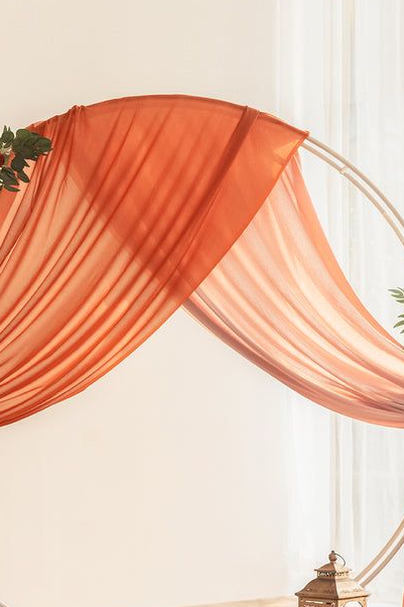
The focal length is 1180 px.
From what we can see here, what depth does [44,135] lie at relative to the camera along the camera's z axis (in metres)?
4.26

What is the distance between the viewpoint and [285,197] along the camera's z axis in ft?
14.1

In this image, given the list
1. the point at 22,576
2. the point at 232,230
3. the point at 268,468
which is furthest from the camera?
the point at 268,468

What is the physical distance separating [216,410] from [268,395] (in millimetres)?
404

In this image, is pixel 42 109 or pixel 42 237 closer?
pixel 42 237

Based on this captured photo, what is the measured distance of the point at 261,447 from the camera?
274 inches

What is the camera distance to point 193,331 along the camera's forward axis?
677cm

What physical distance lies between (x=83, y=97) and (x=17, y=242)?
241cm

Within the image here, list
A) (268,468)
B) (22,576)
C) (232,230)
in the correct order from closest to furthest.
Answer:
(232,230)
(22,576)
(268,468)

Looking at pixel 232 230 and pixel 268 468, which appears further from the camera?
pixel 268 468

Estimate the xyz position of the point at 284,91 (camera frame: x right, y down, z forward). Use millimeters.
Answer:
(495, -1271, 7215)

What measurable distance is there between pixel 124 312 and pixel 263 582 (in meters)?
3.25

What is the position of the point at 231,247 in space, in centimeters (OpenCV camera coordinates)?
(10, -19, 415)

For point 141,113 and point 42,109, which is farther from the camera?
point 42,109

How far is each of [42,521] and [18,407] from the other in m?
2.01

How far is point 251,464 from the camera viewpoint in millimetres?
6907

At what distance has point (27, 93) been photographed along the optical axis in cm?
616

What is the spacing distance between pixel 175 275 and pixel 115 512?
2543 millimetres

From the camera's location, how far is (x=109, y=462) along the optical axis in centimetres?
631

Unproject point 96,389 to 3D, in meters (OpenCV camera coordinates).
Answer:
(-0.57, 0.46, 6.31)

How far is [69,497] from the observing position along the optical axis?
613 centimetres

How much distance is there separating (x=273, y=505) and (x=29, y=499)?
1646 mm

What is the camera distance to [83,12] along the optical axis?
21.0ft
